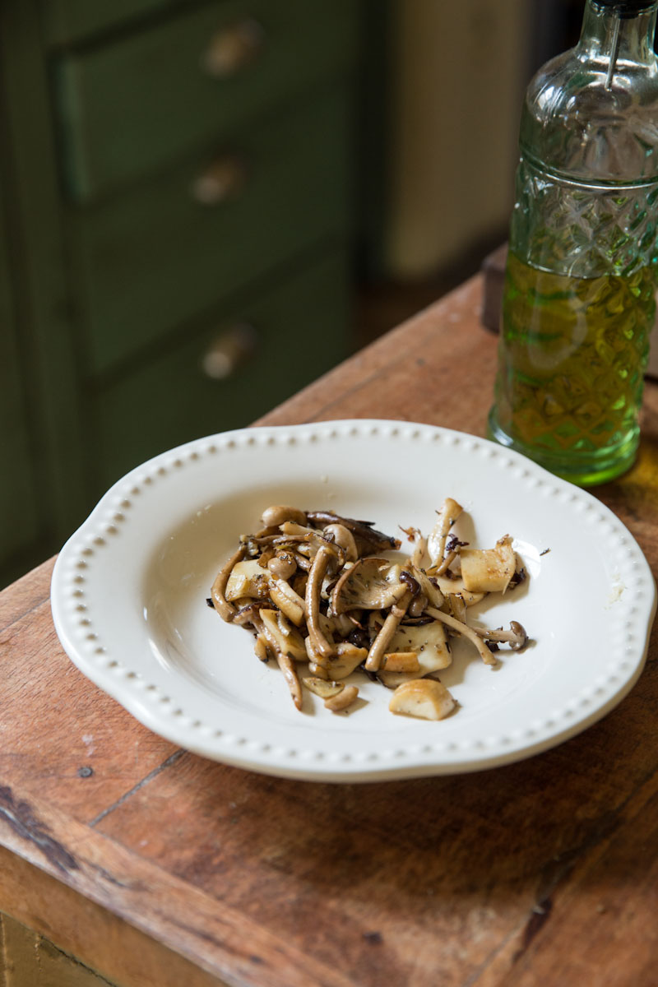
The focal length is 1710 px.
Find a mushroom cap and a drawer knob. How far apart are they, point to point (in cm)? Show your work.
Mushroom cap: at (366, 586), depth ≈ 70.4 cm
Drawer knob: at (233, 48), depth ≈ 130.5 cm
Difference across the image ≈ 38.9 cm
Depth difference = 130.5 − 70.4 = 60.1 cm
Total distance = √(difference across the image² + depth difference²) = √(38.9² + 60.1²) = 71.6 cm
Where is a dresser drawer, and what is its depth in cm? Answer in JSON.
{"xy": [210, 242], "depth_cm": 139.5}
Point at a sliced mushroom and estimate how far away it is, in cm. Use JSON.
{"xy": [314, 607], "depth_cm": 69.0}
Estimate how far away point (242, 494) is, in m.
0.755
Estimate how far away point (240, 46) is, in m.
1.310
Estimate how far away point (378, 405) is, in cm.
86.6
